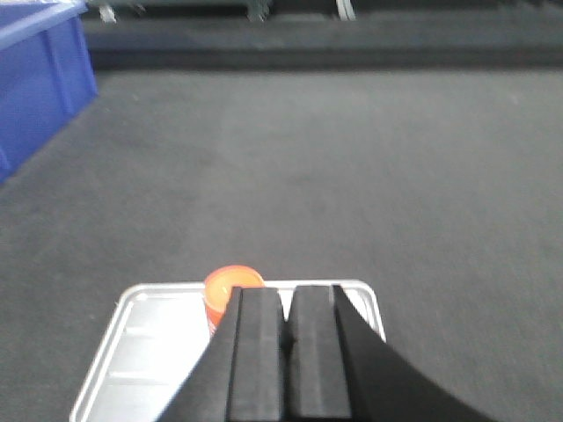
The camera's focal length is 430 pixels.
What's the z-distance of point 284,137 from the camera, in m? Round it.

0.69 m

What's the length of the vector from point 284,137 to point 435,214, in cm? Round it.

27 cm

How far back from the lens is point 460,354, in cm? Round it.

35 cm

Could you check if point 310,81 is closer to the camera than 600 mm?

no

